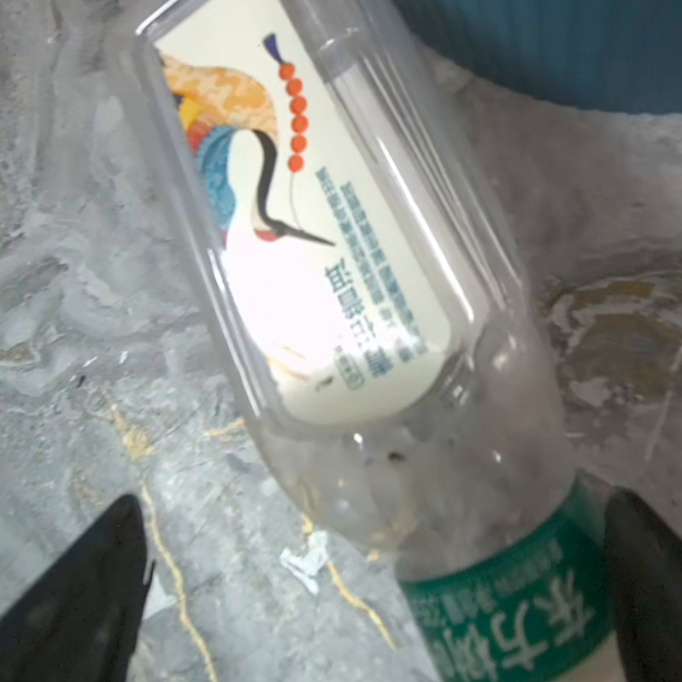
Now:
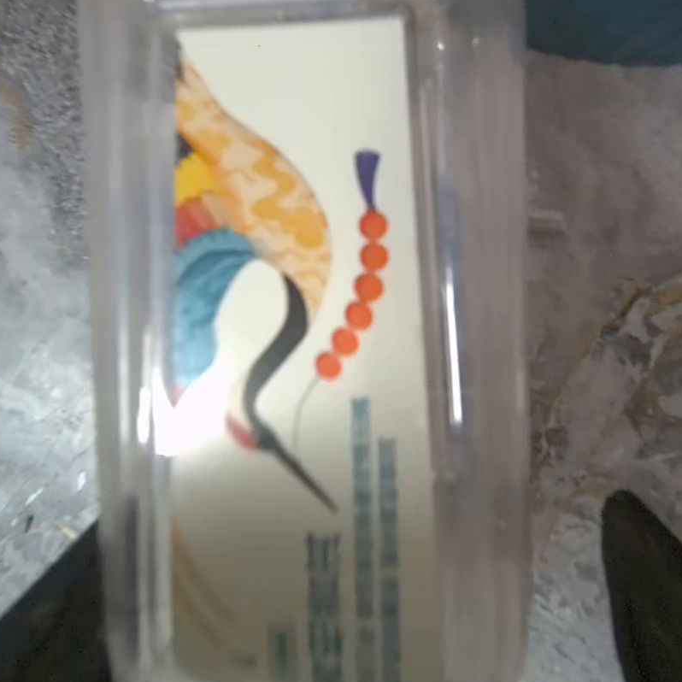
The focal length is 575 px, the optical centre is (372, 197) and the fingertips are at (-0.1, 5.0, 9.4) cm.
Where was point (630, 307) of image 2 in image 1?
[556, 300]
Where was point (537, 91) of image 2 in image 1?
[504, 117]
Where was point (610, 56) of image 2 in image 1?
[564, 97]
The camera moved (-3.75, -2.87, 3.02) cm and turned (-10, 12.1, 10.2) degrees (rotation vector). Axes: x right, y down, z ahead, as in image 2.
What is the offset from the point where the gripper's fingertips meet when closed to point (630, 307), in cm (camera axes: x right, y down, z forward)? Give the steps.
Same point in image 1: (556, 300)
Lens distortion: small
Corrected for the turn = (556, 300) rotated by (10, -12.1, -10.2) degrees = (433, 175)
Disparity in x = 433 - 630 = -197 px
Pixels from centre = 433 - 372 = 61 px
Depth = (focal length * move right - pixels from centre * move ahead) / disparity = (575 * (-3.75) - 61 * 3.02) / (-197) = (-2156.25 - 184.22) / (-197) = -2340.47 / (-197) = 11.9 cm
Right of the camera ≈ 5.4 cm
Down from the camera ≈ 2.1 cm
Offset = (right, down, depth) - fingertips = (5.4, 2.1, 11.9) - (-0.1, 5.0, 9.4) = (5.5, -2.9, 2.5) cm
Between the fingers? no
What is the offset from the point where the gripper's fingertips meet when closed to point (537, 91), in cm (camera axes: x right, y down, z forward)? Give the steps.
Same point in image 1: (504, 117)
Lens distortion: small
Corrected for the turn = (504, 117) rotated by (10, -12.1, -10.2) degrees = (358, 2)
Disparity in x = 358 - 537 = -179 px
Pixels from centre = 358 - 372 = -14 px
Depth = (focal length * move right - pixels from centre * move ahead) / disparity = (575 * (-3.75) - (-14) * 3.02) / (-179) = (-2156.25 - (-42.28)) / (-179) = -2113.97 / (-179) = 11.8 cm
Right of the camera ≈ 3.4 cm
Down from the camera ≈ -2.0 cm
Offset = (right, down, depth) - fingertips = (3.4, -2.0, 11.8) - (-0.1, 5.0, 9.4) = (3.5, -7.0, 2.4) cm
Between the fingers? no
